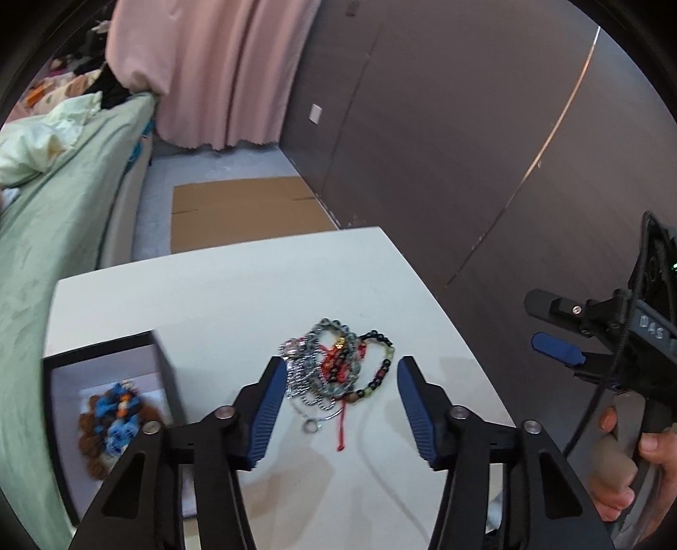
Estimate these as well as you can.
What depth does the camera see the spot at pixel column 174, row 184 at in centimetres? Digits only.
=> 103.9
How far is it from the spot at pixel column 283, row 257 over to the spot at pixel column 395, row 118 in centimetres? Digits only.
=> 69.5
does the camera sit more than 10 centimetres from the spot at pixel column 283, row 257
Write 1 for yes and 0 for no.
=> 1
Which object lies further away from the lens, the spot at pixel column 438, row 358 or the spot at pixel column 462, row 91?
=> spot at pixel column 462, row 91
